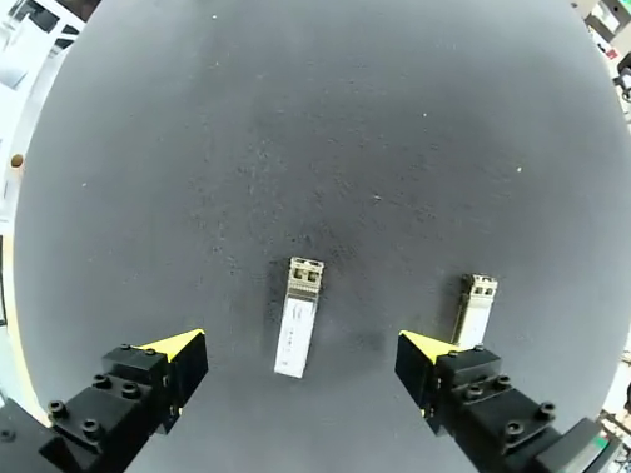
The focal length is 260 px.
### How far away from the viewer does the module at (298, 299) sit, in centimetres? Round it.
Roughly 12 cm.

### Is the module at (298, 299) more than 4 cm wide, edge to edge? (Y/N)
N.

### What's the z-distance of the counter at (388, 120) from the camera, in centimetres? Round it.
Roughly 12 cm.

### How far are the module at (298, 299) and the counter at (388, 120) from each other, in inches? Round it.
Roughly 4 in.

